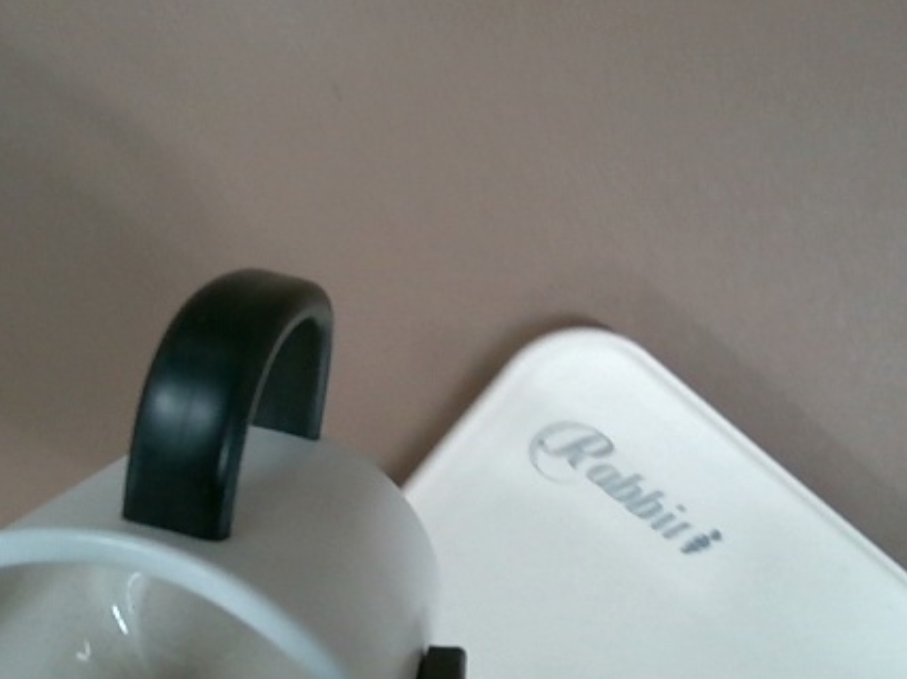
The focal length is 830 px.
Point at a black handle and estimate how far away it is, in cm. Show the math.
Position in the image: (242, 357)
Endpoints: (200, 536), (266, 272)
Size in pixels = sqrt((266 - 200)^2 + (536 - 272)^2) = 272 px
True size ≈ 4.3 cm
Depth = focal length * true size / size in pixels = 830 * 4.3 / 272 = 13.1 cm
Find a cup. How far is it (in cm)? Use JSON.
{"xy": [97, 635], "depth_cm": 18.6}
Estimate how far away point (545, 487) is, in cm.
32.5
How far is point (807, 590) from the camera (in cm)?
34.3
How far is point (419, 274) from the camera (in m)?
0.30
